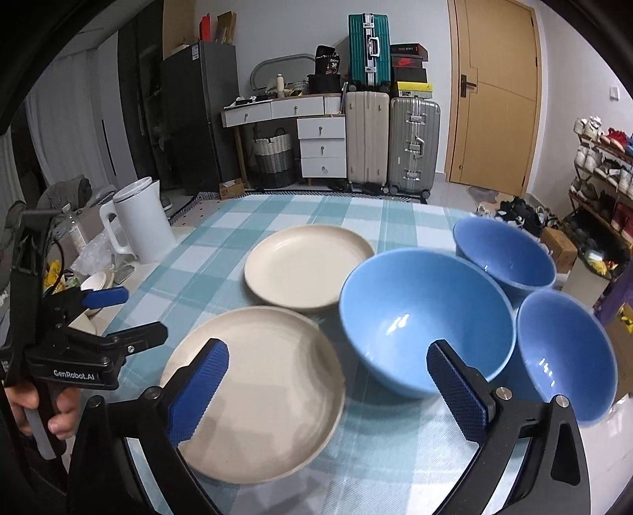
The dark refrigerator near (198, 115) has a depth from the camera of 168.5 centimeters.
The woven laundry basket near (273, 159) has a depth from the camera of 190.9 centimeters.
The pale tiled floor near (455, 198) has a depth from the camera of 183.9 centimeters.
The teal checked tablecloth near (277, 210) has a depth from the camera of 59.4 centimeters.
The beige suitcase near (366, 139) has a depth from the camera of 163.1 centimeters.
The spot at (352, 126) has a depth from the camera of 158.5 centimeters.
